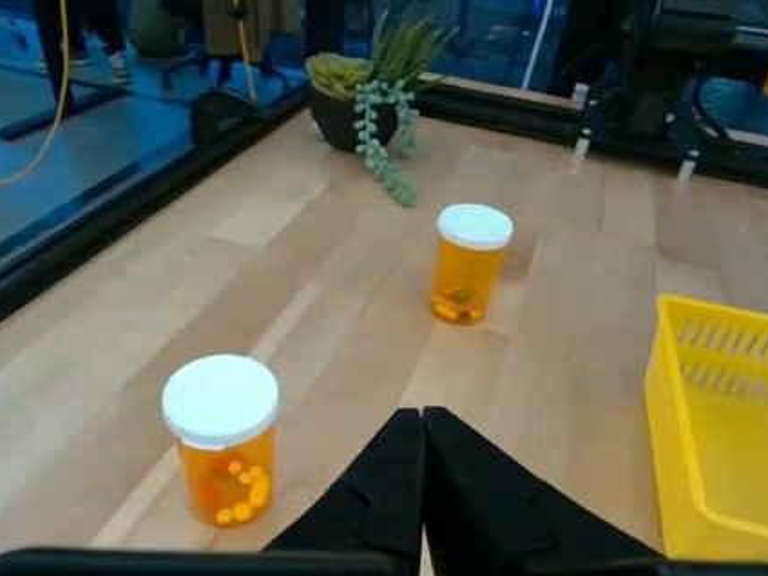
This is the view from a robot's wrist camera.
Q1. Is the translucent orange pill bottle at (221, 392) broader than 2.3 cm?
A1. Yes.

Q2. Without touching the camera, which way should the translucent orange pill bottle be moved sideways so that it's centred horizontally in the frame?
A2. Right.

